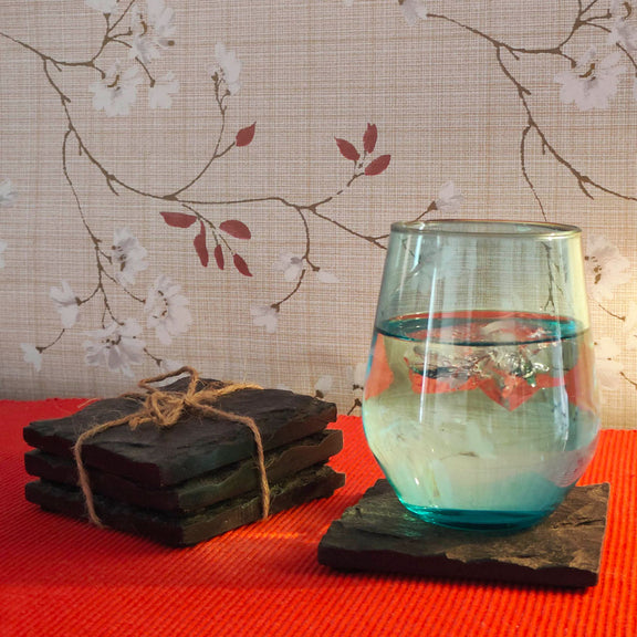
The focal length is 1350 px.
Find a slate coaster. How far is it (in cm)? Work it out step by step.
Pixel: (199, 484)
Edge pixels: (29, 473), (341, 449)
Size in the image = √((341 − 29)² + (473 − 449)²) = 313 px
Actual size ≈ 12.6 cm
Depth = focal length × actual size / size in the image = 1350 × 12.6 / 313 = 54.3 cm
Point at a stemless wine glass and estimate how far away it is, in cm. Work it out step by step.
Pixel: (482, 371)
Edge pixels: (480, 528), (482, 222)
Size in the image = √((482 − 480)² + (528 − 222)²) = 306 px
Actual size ≈ 11.1 cm
Depth = focal length × actual size / size in the image = 1350 × 11.1 / 306 = 49.0 cm
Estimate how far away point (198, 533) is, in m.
0.530
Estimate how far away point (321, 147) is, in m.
0.741
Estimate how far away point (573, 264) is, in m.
0.505
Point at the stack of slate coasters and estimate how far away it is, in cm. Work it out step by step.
Pixel: (187, 463)
Edge pixels: (28, 472), (340, 450)
Size in the image = √((340 − 28)² + (472 − 450)²) = 313 px
Actual size ≈ 12.6 cm
Depth = focal length × actual size / size in the image = 1350 × 12.6 / 313 = 54.3 cm
